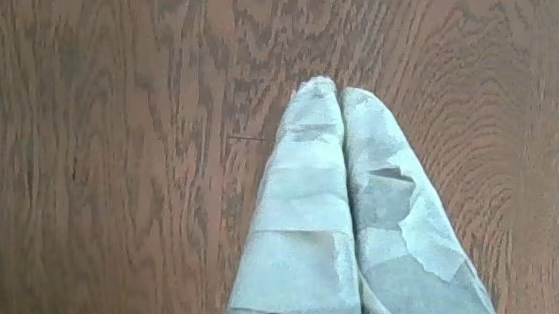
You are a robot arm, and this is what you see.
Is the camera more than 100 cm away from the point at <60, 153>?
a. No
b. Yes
a
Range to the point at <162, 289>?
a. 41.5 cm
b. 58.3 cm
b
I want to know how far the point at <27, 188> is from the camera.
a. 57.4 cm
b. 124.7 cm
a
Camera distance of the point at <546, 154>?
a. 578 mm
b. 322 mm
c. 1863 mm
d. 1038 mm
a
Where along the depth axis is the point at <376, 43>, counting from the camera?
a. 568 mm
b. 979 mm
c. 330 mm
a
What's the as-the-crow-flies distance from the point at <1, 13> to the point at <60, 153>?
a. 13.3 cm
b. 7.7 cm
a
